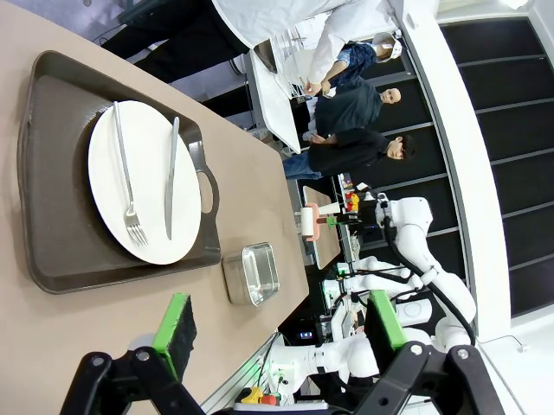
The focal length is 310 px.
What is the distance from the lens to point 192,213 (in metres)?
0.536

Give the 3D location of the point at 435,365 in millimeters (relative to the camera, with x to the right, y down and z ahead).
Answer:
(60, 58, 98)

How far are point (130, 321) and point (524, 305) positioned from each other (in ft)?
13.198

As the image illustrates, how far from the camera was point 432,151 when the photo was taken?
10.796 ft

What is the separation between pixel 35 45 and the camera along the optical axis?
0.893 feet

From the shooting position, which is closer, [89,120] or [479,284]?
[89,120]

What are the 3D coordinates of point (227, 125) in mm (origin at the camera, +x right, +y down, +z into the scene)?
(-133, -233, 821)

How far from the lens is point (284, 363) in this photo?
3.385 ft

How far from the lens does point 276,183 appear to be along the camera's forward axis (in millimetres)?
1141

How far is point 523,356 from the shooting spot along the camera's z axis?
2.218 meters

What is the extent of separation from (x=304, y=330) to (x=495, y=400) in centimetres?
231.2

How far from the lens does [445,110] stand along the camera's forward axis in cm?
303.4

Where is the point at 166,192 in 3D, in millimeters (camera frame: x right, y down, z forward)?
(-178, -32, 491)

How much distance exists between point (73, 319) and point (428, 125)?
375.3 centimetres

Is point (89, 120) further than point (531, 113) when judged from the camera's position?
No

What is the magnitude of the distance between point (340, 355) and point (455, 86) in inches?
129.81

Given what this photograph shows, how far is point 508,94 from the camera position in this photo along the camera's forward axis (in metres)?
2.738

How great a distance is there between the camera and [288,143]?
1.520 metres

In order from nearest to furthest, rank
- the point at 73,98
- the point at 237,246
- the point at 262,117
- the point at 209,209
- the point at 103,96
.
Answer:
the point at 73,98 < the point at 103,96 < the point at 209,209 < the point at 237,246 < the point at 262,117

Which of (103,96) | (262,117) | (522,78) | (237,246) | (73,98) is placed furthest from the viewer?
(522,78)

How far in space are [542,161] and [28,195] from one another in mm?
4118

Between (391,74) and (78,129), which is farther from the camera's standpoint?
(391,74)

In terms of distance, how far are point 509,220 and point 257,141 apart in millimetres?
3225
